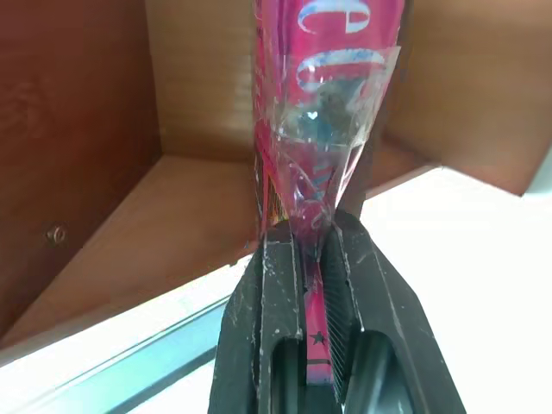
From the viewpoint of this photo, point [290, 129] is 73 mm away.
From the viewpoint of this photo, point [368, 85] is 68 mm away.
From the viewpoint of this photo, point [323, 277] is 80 mm away.
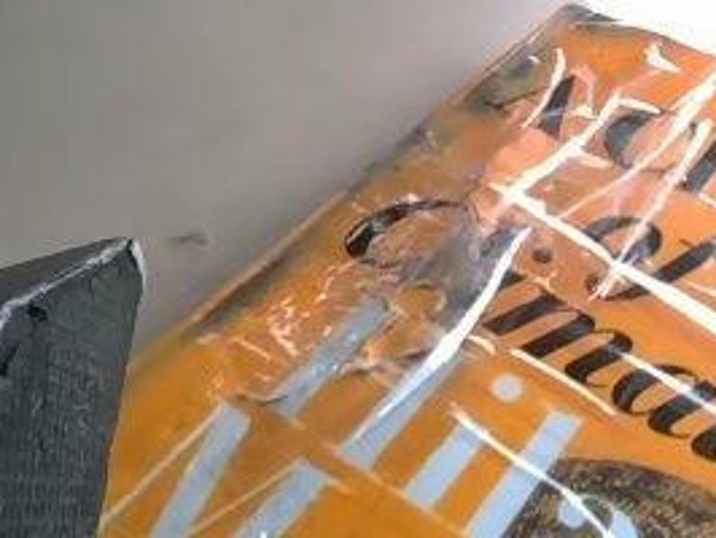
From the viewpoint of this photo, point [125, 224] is 246 mm away.
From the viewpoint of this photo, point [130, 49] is 287 mm away.
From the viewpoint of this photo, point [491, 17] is 307 mm away.
